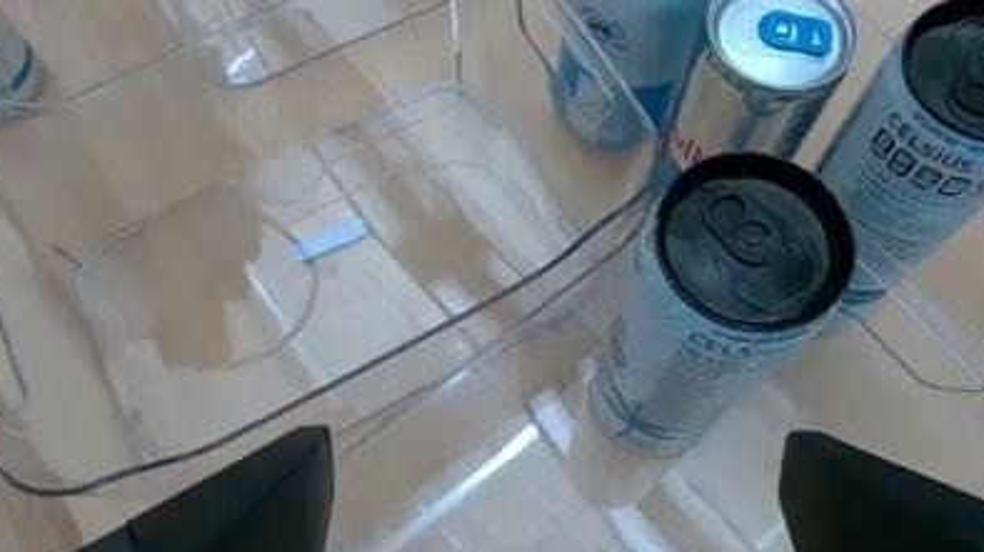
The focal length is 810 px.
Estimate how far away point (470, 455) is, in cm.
35.9
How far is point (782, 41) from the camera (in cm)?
27.5
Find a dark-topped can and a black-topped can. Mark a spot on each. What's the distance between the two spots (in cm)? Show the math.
Dark-topped can: pixel (967, 108), depth ≈ 24.0 cm
Black-topped can: pixel (740, 273), depth ≈ 21.9 cm
Difference in the image plane ≈ 9.0 cm
Depth difference = 24.0 − 21.9 = 2.1 cm
Straight-line distance = √(difference in the image plane² + depth difference²) = √(9.0² + 2.1²) = 9.2 cm
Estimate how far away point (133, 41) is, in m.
0.447
